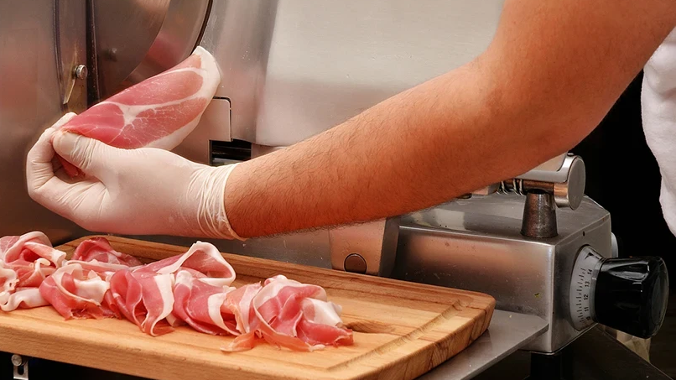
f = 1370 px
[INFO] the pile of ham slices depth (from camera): 103.3 cm
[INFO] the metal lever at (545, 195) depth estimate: 110.8 cm
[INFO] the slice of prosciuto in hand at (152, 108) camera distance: 118.7 cm
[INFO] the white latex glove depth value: 113.6 cm
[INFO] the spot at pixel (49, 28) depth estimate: 120.7 cm
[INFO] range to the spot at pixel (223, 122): 120.5 cm
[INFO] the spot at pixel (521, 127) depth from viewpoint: 94.4 cm
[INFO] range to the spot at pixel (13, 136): 118.0 cm
